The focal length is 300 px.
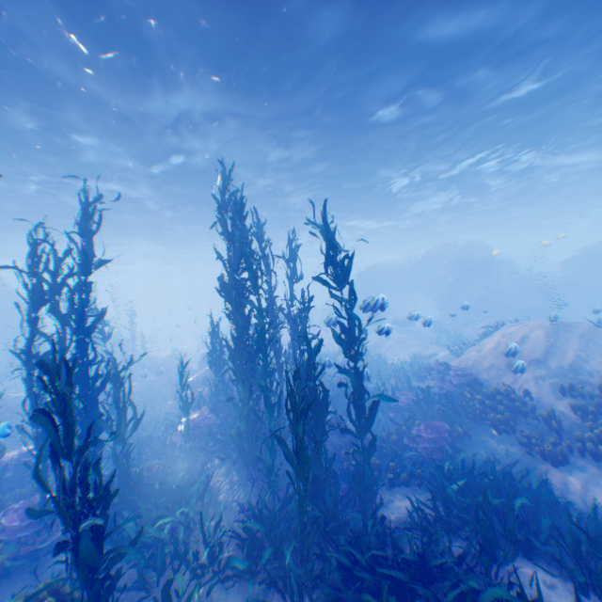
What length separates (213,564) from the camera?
574cm

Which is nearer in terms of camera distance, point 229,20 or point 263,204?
point 229,20

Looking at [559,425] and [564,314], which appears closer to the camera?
[559,425]

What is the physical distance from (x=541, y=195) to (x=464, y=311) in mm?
12216

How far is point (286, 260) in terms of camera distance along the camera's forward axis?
10375 millimetres

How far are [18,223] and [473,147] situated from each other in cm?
3046

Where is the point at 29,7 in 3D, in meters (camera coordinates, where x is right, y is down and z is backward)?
(-6.38, -6.89, -7.07)

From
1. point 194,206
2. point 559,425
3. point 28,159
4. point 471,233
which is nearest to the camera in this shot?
point 559,425

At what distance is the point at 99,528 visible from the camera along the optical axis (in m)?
4.43

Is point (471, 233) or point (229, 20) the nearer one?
point (229, 20)

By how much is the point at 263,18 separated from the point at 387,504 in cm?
1271

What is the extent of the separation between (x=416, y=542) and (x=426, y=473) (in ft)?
11.4

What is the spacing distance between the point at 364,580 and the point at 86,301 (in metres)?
8.22

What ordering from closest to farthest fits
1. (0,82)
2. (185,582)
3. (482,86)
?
(185,582), (0,82), (482,86)

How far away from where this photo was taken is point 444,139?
15219 mm

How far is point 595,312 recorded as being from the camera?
527 inches

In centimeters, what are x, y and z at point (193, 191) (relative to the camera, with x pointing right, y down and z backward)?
(-675, -687, -1888)

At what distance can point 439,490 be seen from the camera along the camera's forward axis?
7.54m

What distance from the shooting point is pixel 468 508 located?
21.8ft

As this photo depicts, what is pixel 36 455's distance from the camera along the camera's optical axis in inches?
275

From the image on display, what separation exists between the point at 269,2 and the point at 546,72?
10380 millimetres

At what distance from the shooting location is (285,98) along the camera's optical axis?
1103 centimetres

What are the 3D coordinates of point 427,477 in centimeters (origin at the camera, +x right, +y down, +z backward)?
(357, 497, -848)
